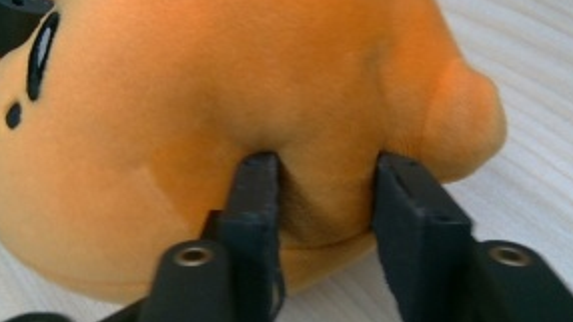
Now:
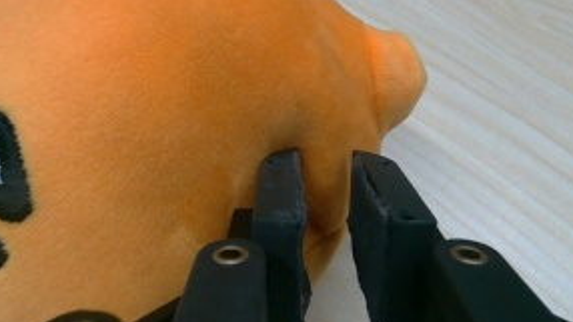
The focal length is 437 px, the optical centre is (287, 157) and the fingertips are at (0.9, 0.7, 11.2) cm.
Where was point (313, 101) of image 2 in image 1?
[408, 14]
